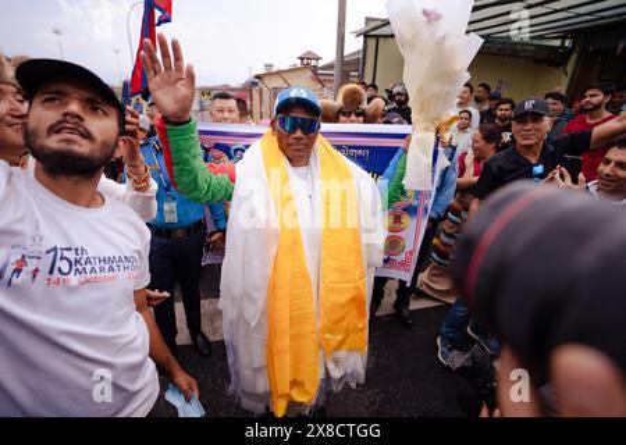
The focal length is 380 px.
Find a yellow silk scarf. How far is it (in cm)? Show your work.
Location: (297, 280)
Endpoints: (305, 402), (322, 138)
Size in pixels = sqrt((322 - 305)^2 + (402 - 138)^2) = 265 px
Physical size: about 101.3 cm
Depth = focal length * physical size / size in pixels = 380 * 101.3 / 265 = 145.3 cm
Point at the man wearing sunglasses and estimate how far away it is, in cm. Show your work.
Location: (281, 246)
Endpoints: (175, 41), (323, 399)
Size in pixels = sqrt((323 - 175)^2 + (399 - 41)^2) = 387 px
Physical size: about 148.7 cm
Depth = focal length * physical size / size in pixels = 380 * 148.7 / 387 = 146.0 cm
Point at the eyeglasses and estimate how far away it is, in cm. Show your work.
Location: (298, 124)
Endpoints: (277, 121), (319, 127)
Size in pixels = sqrt((319 - 277)^2 + (127 - 121)^2) = 42 px
Physical size: about 16.3 cm
Depth = focal length * physical size / size in pixels = 380 * 16.3 / 42 = 147.5 cm
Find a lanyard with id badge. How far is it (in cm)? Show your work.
Location: (167, 185)
Endpoints: (155, 141), (173, 223)
Size in pixels = sqrt((173 - 155)^2 + (223 - 141)^2) = 84 px
Physical size: about 41.5 cm
Depth = focal length * physical size / size in pixels = 380 * 41.5 / 84 = 187.7 cm
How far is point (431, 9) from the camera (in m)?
1.293
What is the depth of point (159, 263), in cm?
192.1
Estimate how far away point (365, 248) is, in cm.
153.7
